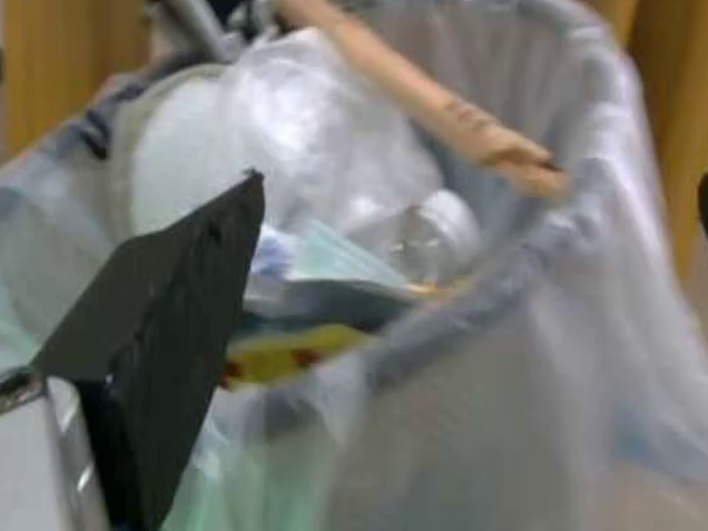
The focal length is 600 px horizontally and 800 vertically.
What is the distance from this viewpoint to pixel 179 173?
9.92 inches

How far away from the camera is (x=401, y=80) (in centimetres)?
24.4

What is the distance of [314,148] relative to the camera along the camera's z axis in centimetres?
24.3

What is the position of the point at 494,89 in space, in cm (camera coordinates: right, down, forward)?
(6.9, -6.5, 28.2)

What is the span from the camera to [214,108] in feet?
0.83

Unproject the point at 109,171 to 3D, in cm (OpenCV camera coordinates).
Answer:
(-10.6, -3.2, 27.7)

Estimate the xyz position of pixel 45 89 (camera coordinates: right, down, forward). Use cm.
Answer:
(-31.2, -13.7, 65.0)

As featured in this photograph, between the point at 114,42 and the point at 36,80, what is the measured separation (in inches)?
5.68

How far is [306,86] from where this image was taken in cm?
25.0

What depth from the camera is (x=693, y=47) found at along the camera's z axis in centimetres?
55.8

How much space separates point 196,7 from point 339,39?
0.271 feet

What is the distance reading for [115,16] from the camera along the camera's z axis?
0.74 metres

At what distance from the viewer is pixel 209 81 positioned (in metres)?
0.26

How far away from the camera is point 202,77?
0.27m

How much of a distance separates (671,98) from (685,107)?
0.02 m

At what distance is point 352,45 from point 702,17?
47.5 cm
